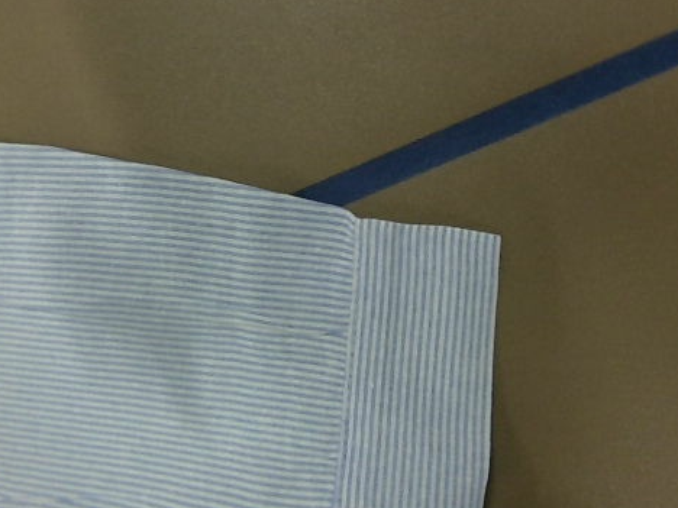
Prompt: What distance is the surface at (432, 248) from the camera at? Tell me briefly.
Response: Roughly 204 mm.

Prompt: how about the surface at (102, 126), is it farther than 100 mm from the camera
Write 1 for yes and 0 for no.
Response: 1

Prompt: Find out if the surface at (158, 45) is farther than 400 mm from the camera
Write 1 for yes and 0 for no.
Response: 0

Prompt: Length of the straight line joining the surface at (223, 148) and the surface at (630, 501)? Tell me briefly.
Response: Straight line: 166 mm.

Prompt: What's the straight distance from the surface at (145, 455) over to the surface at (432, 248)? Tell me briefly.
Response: Somewhere around 113 mm.

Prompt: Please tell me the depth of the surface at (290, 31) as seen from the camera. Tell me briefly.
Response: Somewhere near 213 mm.

